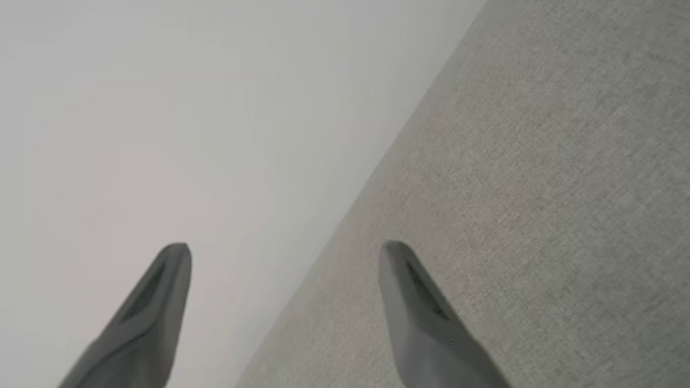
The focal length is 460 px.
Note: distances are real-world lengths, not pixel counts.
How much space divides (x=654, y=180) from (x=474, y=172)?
0.359 feet

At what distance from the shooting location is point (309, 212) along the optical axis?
629 mm

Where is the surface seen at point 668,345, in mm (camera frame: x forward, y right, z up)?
(174, 109, -51)

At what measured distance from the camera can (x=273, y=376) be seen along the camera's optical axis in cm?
50.0

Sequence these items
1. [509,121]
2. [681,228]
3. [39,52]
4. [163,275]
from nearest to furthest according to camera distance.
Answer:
[163,275], [681,228], [509,121], [39,52]

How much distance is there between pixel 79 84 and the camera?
1.594 ft

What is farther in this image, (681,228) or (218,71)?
(218,71)

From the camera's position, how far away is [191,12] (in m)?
0.479

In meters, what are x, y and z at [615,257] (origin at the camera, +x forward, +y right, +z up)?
(0.200, 0.105, -0.025)

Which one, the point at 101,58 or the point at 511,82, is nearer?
the point at 511,82

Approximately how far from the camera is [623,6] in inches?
9.47

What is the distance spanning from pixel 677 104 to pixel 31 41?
54.8cm

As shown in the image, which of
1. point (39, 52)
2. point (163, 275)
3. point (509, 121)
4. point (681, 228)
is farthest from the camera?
point (39, 52)

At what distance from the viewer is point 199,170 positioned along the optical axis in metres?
0.570

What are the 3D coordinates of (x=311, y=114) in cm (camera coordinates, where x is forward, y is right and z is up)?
(56.0, -4.1, 9.6)

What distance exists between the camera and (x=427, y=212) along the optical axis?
329 mm

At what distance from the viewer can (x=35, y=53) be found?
0.458 metres

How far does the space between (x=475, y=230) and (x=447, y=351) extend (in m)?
0.204

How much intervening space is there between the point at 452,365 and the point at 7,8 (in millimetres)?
554

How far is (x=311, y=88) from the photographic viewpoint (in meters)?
0.544

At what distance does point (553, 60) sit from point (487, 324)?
14.7cm

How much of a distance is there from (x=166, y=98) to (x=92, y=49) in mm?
96
